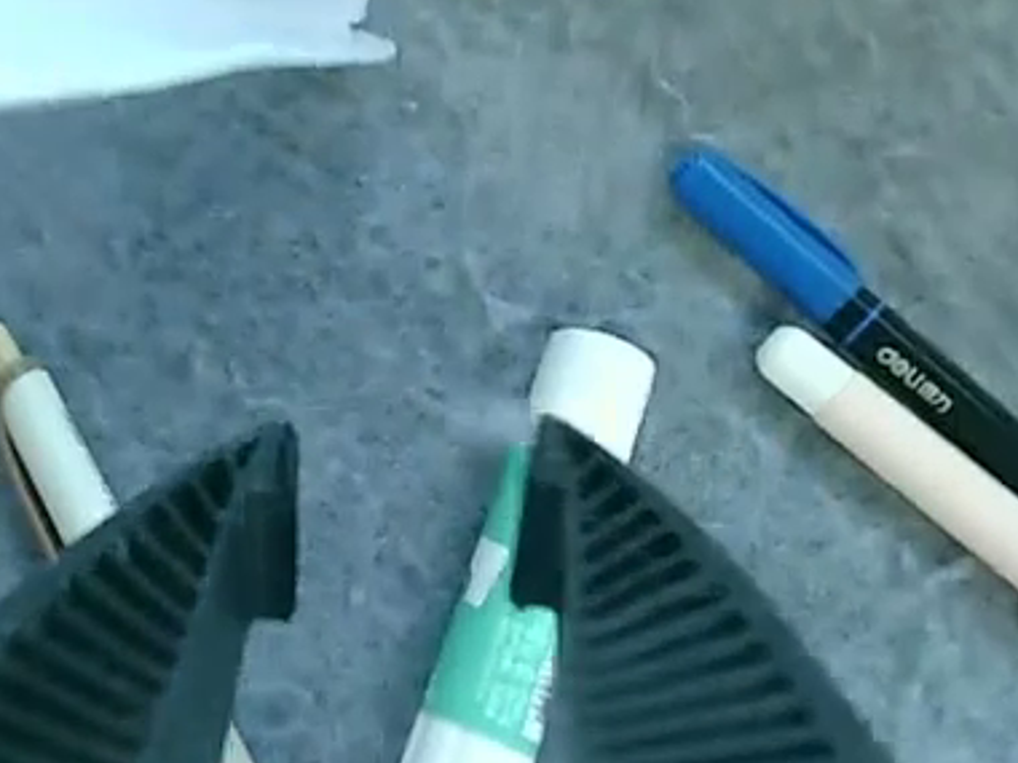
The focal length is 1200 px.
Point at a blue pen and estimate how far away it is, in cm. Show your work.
Location: (754, 220)
Edges: (927, 425), (970, 378)
Size in pixels = sqrt((970 - 927)^2 + (425 - 378)^2) = 64 px
Real size: about 1.2 cm
Distance from the camera = focal length * real size / size in pixels = 1200 * 1.2 / 64 = 22.5 cm
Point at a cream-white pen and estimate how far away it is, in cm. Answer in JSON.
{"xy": [65, 493], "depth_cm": 20.7}
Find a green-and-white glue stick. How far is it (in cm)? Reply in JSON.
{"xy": [470, 761], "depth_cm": 18.2}
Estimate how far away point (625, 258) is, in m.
0.236
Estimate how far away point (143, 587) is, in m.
0.101
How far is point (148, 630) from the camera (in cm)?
9.7
